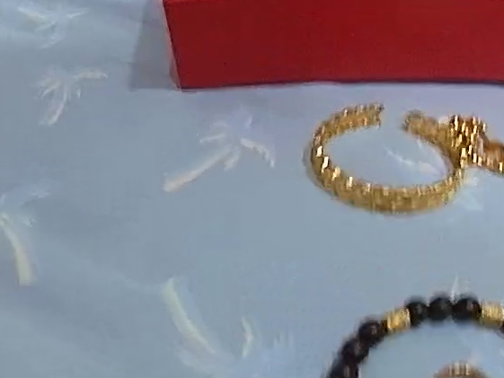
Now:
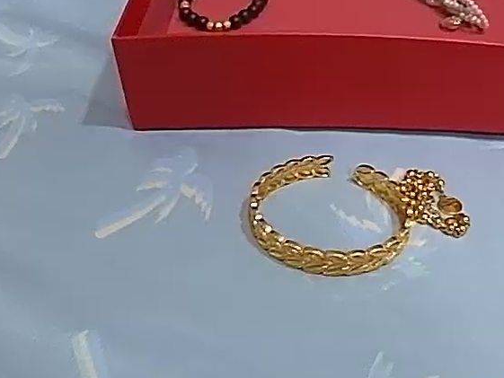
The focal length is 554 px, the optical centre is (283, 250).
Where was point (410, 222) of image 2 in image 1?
[462, 163]
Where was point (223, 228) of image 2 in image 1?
[288, 175]
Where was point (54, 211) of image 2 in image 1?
[116, 169]
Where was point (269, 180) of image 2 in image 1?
[327, 129]
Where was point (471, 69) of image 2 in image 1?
out of view
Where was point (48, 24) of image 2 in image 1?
out of view
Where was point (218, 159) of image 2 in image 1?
[272, 113]
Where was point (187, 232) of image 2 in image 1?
[255, 180]
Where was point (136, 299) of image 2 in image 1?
[216, 245]
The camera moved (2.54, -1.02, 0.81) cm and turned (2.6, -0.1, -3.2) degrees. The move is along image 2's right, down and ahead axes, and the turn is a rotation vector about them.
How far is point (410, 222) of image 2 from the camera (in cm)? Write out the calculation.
In image 1: (462, 163)
Lens distortion: too large to triangulate
Depth by eye ≈ 20.1 cm
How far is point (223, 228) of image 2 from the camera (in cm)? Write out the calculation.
In image 1: (288, 175)
Lens distortion: small
Corrected for the turn = (288, 175) rotated by (-2.6, 0.1, 3.2) degrees = (292, 201)
Disparity in x = 292 − 223 = 69 px
Pixels from centre = 292 − 283 = 9 px
Depth = (focal length × move right − pixels from centre × move ahead) ÷ disparity = (554 × 2.54 − 9 × 0.81) ÷ 69 = (1407.16 − 7.29) ÷ 69 = 1399.87 ÷ 69 = 20.3 cm
